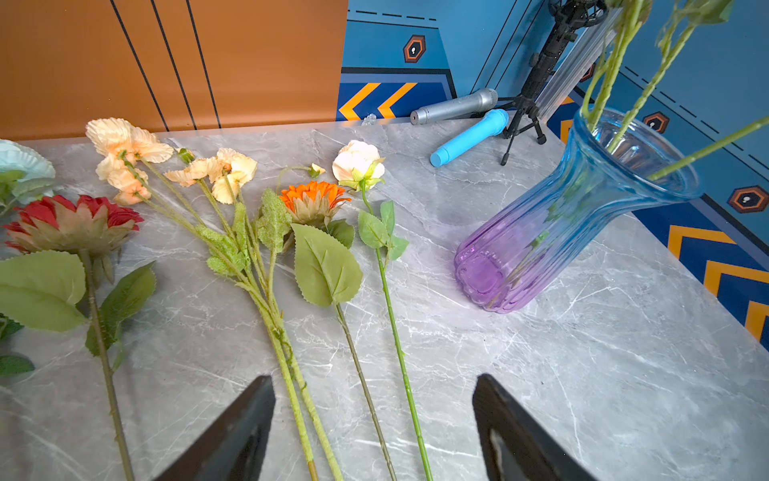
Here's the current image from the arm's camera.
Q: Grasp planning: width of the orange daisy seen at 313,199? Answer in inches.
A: Looks like 2.5 in.
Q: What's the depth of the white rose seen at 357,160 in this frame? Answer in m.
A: It's 0.385 m away.
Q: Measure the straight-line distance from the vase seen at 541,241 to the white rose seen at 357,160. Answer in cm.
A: They're about 24.8 cm apart.
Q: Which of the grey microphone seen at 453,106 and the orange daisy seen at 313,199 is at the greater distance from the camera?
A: The grey microphone is the more distant one.
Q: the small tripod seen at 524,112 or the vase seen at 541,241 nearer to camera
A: The vase is closest.
